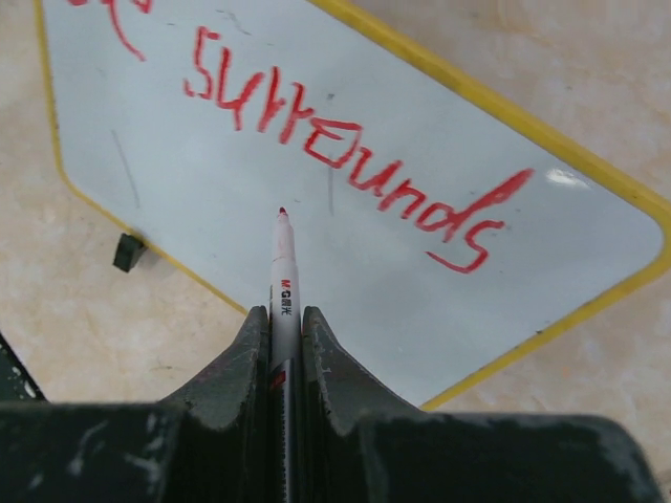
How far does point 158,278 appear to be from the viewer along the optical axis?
13.34 inches

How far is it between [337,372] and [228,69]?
16.0 centimetres

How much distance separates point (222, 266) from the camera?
0.288 m

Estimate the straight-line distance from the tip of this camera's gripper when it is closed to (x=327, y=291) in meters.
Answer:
0.115

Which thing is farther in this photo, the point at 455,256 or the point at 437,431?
the point at 455,256

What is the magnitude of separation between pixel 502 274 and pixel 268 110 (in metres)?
0.128

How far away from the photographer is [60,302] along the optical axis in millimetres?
338

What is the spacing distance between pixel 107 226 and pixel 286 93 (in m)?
0.217

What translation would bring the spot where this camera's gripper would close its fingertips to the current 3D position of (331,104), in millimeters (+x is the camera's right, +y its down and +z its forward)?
(13, -83, 43)

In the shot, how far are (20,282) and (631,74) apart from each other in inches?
19.17

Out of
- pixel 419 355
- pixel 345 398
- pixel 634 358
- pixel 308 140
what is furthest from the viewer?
pixel 634 358

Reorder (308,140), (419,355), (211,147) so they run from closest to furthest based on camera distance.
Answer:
(308,140) < (211,147) < (419,355)

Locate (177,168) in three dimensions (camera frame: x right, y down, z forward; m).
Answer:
(-0.090, -0.048, 0.253)

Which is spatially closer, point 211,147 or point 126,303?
point 211,147

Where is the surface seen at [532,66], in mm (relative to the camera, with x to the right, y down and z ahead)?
(143, -135, 341)

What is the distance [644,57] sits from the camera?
1.120 feet

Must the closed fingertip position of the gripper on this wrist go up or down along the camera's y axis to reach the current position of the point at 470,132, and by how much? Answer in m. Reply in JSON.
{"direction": "up", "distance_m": 0.066}

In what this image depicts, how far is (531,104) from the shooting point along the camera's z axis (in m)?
0.341

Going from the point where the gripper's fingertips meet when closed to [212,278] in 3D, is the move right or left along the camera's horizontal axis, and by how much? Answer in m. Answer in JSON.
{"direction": "left", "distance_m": 0.069}

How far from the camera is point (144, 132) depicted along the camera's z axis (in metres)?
0.247

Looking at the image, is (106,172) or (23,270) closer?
(106,172)

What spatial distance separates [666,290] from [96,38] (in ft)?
1.310

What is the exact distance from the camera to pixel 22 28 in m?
0.343

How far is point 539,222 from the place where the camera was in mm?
184

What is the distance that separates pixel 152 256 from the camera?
1.112 feet

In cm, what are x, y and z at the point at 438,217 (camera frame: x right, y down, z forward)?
(4.4, -1.5, 20.2)

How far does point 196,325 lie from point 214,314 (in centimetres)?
1.6
